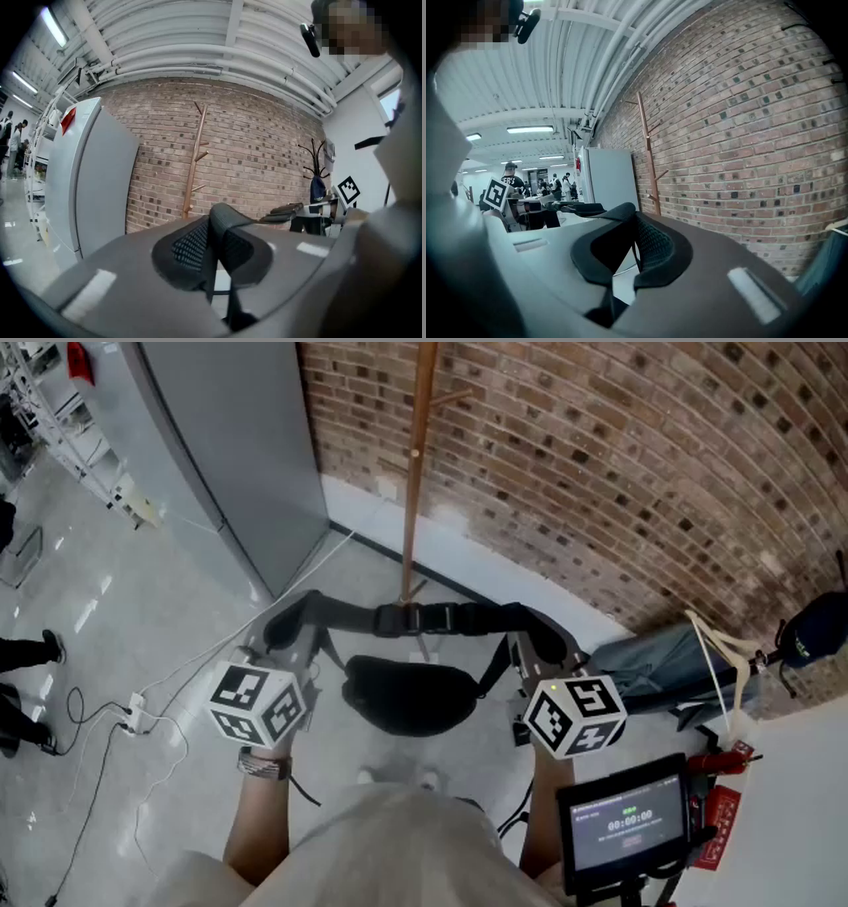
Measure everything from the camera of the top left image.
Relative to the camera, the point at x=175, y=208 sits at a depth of 79.4cm.
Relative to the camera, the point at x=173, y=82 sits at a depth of 101.6cm.
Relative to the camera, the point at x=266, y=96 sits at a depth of 105.8cm.
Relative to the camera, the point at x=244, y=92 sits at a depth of 103.7cm.
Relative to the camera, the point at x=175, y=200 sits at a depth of 80.3cm.
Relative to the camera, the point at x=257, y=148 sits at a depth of 91.8cm.
